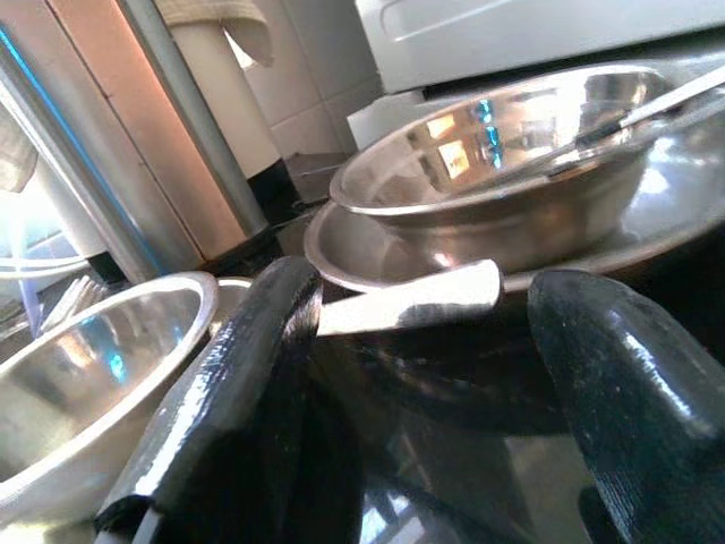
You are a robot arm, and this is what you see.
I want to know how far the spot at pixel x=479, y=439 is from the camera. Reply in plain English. Estimated at 13.5 centimeters.
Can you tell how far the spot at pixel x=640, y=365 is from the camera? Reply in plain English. That's 6.3 centimeters.
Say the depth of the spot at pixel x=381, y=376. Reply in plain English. It's roughly 17.4 centimeters from the lens.
